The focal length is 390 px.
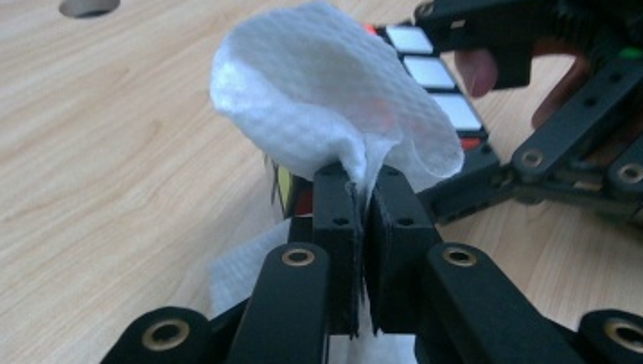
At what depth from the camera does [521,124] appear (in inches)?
10.78

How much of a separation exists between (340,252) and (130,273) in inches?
5.72

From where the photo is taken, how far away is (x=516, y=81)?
0.18 meters

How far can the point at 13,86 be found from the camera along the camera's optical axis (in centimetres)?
26.5

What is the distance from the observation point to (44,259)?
0.614ft

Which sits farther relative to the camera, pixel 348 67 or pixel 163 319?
pixel 348 67

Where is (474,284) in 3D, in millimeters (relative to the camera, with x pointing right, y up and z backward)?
(25, -17, -64)

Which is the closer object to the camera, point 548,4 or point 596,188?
point 596,188

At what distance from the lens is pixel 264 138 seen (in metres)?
0.10

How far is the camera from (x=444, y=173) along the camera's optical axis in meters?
0.11

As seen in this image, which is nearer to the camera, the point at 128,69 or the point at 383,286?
the point at 383,286

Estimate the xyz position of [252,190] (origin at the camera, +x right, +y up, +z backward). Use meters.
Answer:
(-0.039, -0.005, -0.221)

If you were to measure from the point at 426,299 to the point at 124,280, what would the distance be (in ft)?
0.52

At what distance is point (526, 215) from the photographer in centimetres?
22.2

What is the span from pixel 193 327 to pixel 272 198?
160mm

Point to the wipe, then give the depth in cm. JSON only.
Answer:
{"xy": [326, 94], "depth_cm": 10.2}

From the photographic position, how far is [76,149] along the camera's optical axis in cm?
23.2

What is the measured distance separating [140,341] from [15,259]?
0.18 m
